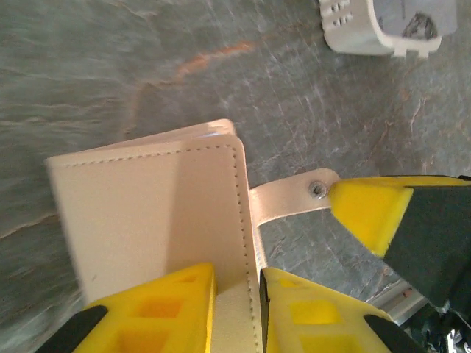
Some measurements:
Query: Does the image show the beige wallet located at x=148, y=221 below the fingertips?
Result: No.
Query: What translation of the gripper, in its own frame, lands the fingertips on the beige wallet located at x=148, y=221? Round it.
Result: That's 0.03 m left, 0.02 m up and 0.01 m forward.
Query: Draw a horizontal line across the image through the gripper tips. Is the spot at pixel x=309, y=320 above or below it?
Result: In the image, the spot at pixel x=309, y=320 is below the gripper tips.
